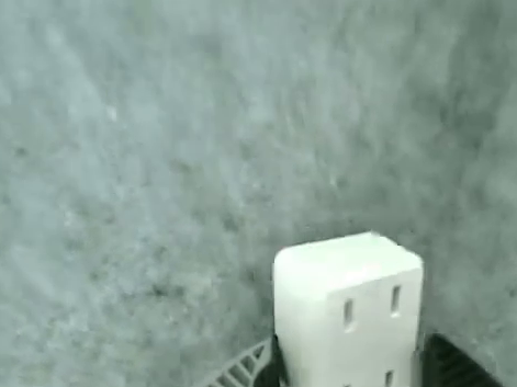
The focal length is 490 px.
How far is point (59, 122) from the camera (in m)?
0.110
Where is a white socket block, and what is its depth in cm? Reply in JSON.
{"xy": [338, 285], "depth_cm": 10.2}
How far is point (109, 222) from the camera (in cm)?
11.6
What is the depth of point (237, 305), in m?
0.128
